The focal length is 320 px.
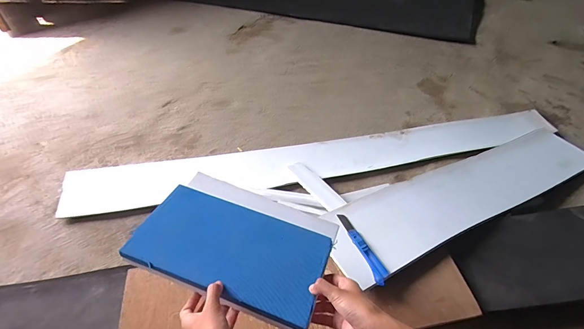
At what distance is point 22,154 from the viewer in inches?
40.66

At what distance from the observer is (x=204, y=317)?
376 mm

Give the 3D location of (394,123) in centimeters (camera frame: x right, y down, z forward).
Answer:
(35.6, -14.2, 110.0)

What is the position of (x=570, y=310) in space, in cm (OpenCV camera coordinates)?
(57.0, 29.9, 64.9)

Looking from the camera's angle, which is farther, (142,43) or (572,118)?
(142,43)

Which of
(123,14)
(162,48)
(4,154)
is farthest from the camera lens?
(123,14)

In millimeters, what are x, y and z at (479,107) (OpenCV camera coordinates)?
(708, -215, 1198)

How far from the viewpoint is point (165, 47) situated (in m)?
1.49

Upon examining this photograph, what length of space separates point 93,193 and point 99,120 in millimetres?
344

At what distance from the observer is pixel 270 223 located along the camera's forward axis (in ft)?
1.71

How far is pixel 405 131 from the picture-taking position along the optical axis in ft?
3.43

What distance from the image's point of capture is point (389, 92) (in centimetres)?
118.8

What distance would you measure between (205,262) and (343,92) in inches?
33.81

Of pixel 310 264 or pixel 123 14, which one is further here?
pixel 123 14

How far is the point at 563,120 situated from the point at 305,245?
45.22 inches

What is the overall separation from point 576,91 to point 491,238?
3.060 ft

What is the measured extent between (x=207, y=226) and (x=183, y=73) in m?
1.00

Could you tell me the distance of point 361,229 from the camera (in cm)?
72.7

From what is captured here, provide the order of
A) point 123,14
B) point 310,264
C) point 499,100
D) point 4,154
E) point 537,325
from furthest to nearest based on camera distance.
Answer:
point 123,14
point 499,100
point 4,154
point 537,325
point 310,264

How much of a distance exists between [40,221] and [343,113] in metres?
0.96

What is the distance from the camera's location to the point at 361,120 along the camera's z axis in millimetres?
1112

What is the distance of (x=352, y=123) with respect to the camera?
3.614 feet

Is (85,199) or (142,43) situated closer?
(85,199)
